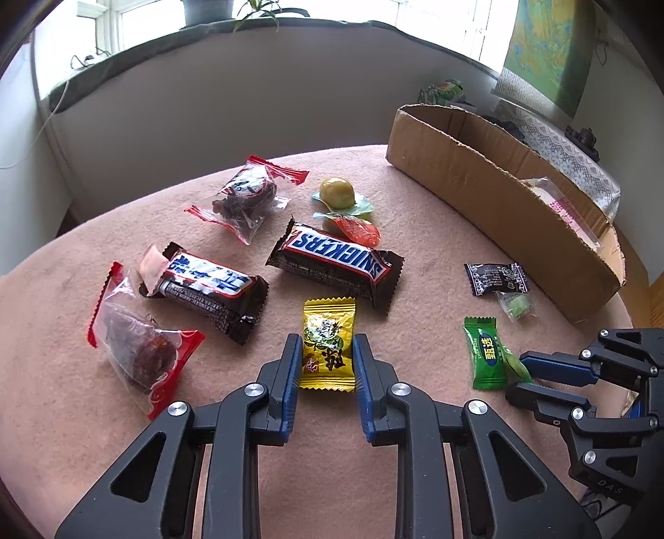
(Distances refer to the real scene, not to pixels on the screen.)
the point at [239, 296] / the point at [443, 369] distance ... 0.116 m
the point at [396, 180] camera range ... 0.229 m
the point at [239, 296] distance to camera ... 0.124 m
the point at [469, 93] to the point at [436, 244] depth separation ... 0.533 m
the point at [443, 369] range from camera ... 0.124 m
